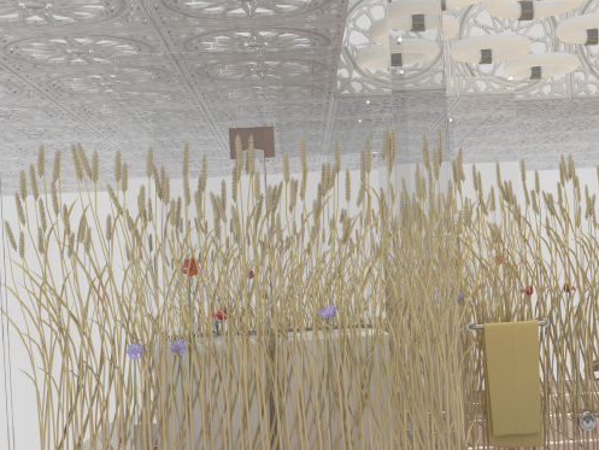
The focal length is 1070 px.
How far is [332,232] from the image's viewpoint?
4.29 meters

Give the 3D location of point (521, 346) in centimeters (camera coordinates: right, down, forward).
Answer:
(114, 63, 542)

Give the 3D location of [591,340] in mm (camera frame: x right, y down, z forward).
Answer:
(1532, 607, 5505)

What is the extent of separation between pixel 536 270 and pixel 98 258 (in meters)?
2.38

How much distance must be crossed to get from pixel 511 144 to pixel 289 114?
1697 mm

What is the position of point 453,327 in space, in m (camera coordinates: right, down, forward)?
(0.62, 0.41, 4.27)

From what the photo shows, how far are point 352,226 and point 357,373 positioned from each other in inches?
23.2

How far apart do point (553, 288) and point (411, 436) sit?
1634 mm

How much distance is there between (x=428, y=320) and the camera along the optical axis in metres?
4.27

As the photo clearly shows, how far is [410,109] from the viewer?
431cm

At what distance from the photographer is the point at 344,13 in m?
4.33

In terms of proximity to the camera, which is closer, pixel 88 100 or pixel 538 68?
pixel 88 100

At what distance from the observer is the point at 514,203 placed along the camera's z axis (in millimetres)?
5542

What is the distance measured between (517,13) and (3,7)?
8.66 feet

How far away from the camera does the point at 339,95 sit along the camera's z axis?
4314 mm

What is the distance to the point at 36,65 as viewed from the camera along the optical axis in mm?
4324

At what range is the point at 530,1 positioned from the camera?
18.4 feet

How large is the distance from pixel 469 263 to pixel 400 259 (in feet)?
4.39

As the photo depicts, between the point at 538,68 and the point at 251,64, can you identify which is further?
the point at 538,68

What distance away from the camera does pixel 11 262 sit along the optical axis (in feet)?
14.1

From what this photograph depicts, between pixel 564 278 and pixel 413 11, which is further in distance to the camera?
pixel 564 278
